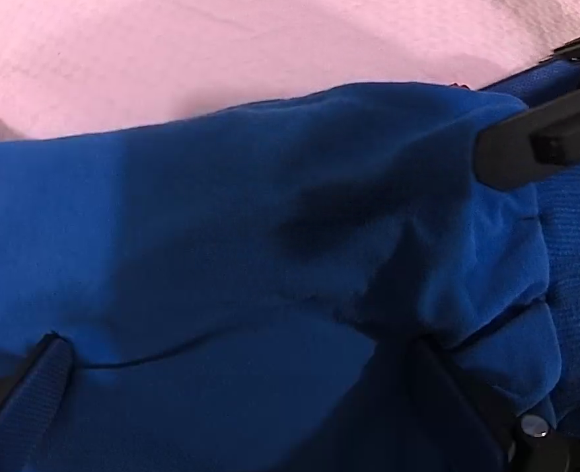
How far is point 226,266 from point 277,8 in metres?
0.141

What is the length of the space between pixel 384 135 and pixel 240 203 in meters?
0.044

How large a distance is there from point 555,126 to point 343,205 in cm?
6.3

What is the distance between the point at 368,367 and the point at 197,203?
62 mm

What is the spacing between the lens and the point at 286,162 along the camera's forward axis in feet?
0.345

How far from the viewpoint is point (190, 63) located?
6.44 inches

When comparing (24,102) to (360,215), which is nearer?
(360,215)

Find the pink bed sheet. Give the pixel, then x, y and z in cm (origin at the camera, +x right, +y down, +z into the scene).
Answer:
(237, 1), at (-2.3, -11.5, 17.5)

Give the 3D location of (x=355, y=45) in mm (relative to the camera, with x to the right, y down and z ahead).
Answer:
(33, -88, 174)

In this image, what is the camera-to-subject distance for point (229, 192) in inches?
4.03

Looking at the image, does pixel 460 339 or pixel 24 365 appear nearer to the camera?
pixel 24 365

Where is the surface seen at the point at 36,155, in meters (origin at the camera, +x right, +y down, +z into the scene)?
(-0.076, -0.024, 0.104)

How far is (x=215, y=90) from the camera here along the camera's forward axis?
0.161 meters

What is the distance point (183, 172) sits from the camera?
0.104 metres

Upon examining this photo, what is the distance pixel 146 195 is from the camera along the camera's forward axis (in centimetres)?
10.2

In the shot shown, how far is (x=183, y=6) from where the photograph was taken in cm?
17.2

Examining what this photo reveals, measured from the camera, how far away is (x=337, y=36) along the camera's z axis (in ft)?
0.572

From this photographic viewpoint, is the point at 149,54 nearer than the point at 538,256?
No
